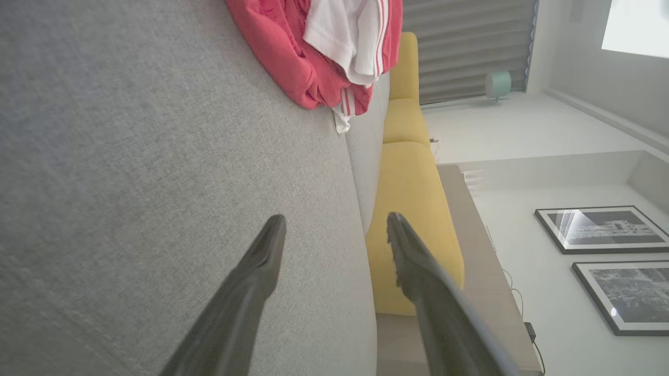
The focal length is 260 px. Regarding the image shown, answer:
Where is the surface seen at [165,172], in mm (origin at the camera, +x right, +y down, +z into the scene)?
(-86, -4, 131)

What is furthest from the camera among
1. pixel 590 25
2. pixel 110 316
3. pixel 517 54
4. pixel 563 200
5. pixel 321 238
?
pixel 517 54

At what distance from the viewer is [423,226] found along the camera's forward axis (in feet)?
3.07

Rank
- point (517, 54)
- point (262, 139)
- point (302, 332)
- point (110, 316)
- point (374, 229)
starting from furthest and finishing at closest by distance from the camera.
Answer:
1. point (517, 54)
2. point (374, 229)
3. point (302, 332)
4. point (262, 139)
5. point (110, 316)

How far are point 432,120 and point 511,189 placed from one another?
1087 millimetres

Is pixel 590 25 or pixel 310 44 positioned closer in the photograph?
pixel 310 44

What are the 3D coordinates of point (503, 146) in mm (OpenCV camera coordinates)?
(1354, -265, 2005)

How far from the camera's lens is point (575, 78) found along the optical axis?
2.53m

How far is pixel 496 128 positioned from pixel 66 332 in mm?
2772

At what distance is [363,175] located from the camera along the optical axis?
786mm

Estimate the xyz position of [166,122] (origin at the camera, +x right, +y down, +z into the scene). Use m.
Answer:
(-0.086, -0.030, 0.131)

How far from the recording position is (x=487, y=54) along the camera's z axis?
3.00m

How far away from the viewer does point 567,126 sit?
6.893ft

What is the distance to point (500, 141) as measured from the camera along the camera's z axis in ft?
6.80

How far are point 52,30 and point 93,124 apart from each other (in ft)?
0.12

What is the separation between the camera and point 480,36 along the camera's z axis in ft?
9.63

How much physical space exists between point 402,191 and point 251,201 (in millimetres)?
1027

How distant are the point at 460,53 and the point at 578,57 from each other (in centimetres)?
116.3

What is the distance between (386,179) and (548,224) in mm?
1153

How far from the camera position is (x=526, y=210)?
1.71 meters

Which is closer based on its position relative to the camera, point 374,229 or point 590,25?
point 374,229

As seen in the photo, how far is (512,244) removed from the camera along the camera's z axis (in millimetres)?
1492

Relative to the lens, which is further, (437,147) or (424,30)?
(424,30)
